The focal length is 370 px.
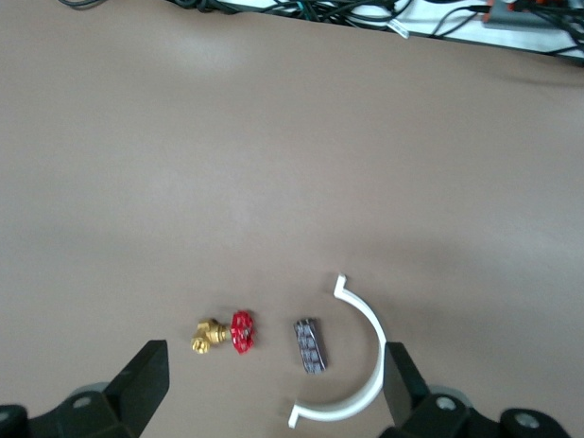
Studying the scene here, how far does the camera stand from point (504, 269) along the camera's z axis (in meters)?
0.449

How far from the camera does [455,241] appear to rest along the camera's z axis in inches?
17.92

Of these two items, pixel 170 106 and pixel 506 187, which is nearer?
pixel 506 187

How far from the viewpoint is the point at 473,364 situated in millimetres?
451

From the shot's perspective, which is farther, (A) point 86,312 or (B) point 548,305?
(A) point 86,312

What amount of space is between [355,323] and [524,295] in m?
0.213

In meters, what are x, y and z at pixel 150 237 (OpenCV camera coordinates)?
(-0.191, 0.026, 0.497)

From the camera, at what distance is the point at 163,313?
1.621ft

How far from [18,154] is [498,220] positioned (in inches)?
25.69

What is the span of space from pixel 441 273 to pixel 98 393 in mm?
425

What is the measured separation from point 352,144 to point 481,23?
22.1 cm

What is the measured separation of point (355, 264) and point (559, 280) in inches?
9.90

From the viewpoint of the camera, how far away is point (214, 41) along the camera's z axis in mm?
491

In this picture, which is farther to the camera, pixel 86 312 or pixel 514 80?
pixel 86 312

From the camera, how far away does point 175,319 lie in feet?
1.615

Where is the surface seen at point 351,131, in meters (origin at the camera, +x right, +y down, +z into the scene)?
(0.076, -0.112, 0.471)

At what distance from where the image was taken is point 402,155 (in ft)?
1.521

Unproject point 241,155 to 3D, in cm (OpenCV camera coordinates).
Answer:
(-6.6, -8.3, 48.5)

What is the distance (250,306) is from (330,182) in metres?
0.192

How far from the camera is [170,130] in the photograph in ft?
1.627

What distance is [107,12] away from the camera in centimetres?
50.8
